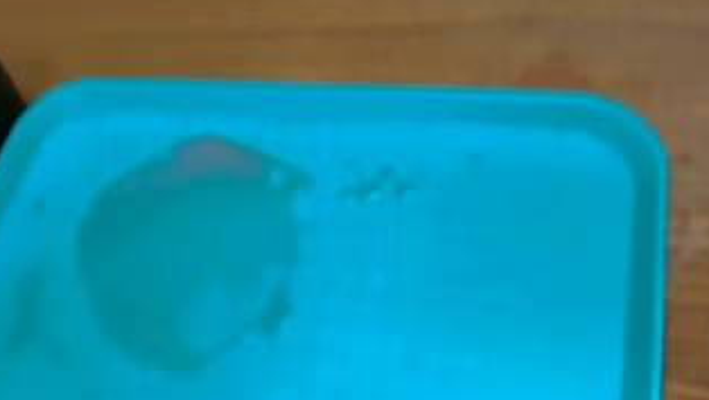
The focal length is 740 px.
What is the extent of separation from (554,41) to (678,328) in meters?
0.187

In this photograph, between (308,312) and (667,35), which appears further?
(667,35)

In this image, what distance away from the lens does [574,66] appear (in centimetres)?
43.7

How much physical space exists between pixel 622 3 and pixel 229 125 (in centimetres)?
25.2

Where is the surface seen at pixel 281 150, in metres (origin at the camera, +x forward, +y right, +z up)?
(0.448, -0.046, 0.030)

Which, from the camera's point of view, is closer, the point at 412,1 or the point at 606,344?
the point at 606,344

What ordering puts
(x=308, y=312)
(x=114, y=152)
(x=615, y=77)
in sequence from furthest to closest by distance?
(x=114, y=152) > (x=615, y=77) > (x=308, y=312)

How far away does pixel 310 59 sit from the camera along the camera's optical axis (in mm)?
488

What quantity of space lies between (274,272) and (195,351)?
0.060 meters

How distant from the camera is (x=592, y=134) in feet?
1.323

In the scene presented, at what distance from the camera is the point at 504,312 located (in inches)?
14.35

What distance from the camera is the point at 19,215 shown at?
0.469 metres

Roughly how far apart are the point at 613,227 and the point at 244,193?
0.204 metres

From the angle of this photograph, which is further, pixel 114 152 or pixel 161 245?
pixel 114 152

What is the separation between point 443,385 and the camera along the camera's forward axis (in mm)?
352

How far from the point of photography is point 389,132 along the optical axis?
0.437 metres

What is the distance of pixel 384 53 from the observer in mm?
477

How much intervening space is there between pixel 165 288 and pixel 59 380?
78 mm

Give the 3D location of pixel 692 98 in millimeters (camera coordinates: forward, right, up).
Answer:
(409, 180, 55)

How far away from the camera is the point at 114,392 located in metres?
0.387

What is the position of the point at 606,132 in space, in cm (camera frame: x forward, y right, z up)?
(39.8, 13.2, 3.6)

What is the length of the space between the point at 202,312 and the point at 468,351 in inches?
5.72

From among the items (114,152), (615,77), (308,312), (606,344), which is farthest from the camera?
(114,152)
